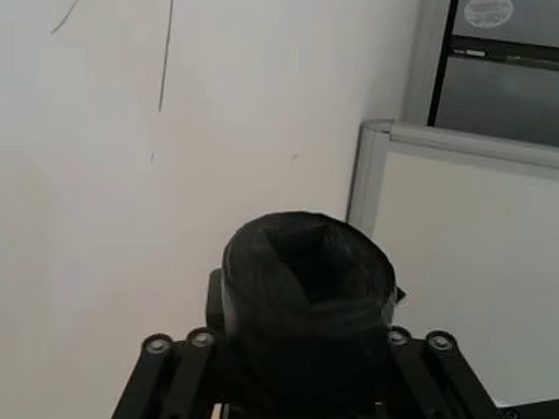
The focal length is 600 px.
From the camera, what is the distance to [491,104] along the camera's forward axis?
3.862 feet

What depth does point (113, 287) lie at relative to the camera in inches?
12.05

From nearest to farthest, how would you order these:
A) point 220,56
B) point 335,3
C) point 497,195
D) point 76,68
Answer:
1. point 76,68
2. point 220,56
3. point 335,3
4. point 497,195

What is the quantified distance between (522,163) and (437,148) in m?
0.105

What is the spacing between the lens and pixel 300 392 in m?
0.141

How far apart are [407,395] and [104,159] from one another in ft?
0.597

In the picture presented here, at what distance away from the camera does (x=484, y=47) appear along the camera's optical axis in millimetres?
1159

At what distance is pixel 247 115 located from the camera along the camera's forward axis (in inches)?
16.36

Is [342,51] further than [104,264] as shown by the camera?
Yes

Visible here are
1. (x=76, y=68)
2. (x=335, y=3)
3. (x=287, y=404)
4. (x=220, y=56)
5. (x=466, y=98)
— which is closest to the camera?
(x=287, y=404)

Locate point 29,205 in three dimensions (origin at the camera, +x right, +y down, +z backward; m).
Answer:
(-0.098, -0.001, -0.233)

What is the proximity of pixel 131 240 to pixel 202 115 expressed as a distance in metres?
0.088

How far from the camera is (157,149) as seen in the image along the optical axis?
31.3cm

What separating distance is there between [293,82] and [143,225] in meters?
0.217

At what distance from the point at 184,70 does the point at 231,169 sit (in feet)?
0.341

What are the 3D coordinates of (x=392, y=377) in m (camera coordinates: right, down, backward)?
(0.029, 0.043, -0.150)

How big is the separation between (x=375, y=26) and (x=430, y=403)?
2.141 feet

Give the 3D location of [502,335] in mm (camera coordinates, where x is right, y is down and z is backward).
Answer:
(309, 174, -812)

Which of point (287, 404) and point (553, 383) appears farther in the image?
point (553, 383)

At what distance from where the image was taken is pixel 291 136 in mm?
519

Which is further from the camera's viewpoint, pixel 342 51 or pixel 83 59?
pixel 342 51

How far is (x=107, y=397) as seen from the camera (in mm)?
326

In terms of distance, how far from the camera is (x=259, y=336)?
0.456 feet
